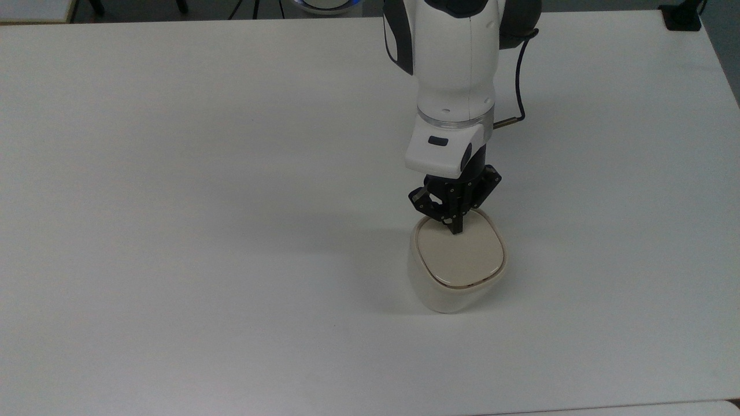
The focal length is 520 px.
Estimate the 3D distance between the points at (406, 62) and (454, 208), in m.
0.218
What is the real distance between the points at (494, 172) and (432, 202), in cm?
9.3
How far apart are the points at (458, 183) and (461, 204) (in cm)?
7.5
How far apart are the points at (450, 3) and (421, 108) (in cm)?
12.9
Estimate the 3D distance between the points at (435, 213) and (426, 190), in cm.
4.3
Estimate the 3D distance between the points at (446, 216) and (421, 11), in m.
0.308
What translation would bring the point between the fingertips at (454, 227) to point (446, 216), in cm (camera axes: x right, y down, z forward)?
-1.6, -1.7, -3.6
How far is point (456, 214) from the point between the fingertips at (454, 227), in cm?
4.7
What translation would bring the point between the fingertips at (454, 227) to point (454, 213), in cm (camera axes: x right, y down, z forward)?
-0.6, -2.2, -4.4
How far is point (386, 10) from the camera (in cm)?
58.2
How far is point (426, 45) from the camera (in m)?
0.506
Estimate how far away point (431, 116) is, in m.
0.569
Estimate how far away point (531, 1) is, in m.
0.569
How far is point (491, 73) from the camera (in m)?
0.529
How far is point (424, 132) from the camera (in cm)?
57.3
